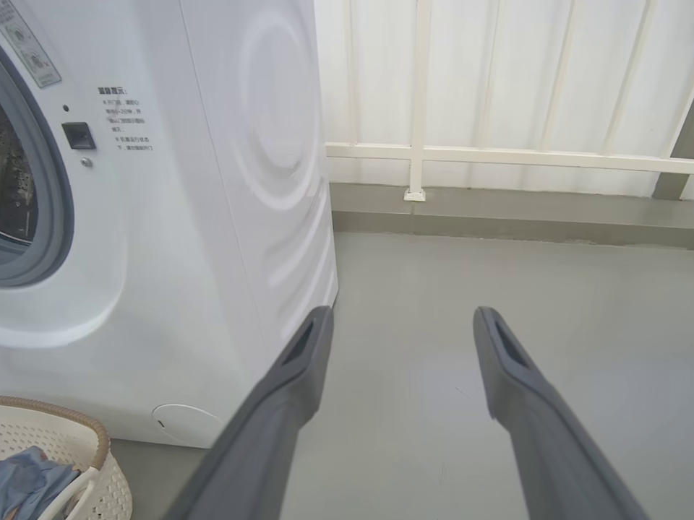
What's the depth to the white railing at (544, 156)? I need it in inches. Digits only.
37.6
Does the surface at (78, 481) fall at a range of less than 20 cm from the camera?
No.
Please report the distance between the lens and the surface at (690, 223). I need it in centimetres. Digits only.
94.0
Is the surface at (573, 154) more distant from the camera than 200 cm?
No.
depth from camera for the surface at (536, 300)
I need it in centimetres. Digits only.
79.3
